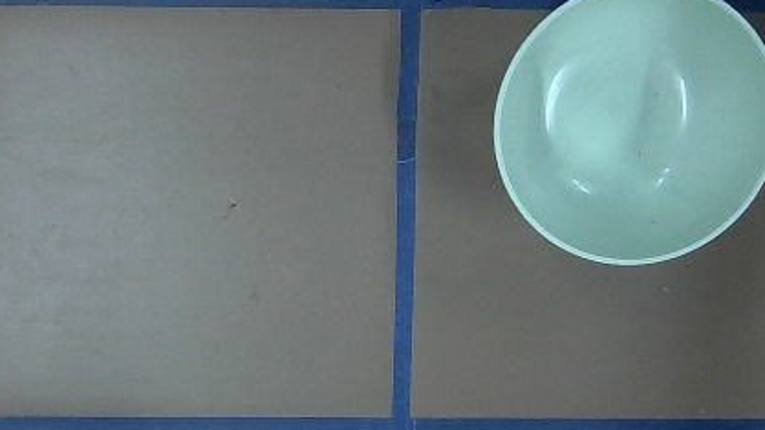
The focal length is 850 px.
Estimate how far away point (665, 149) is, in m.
0.45
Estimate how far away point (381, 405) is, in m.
0.48
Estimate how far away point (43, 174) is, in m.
0.45
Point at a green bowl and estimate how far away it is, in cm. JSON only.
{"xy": [639, 118], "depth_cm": 44.9}
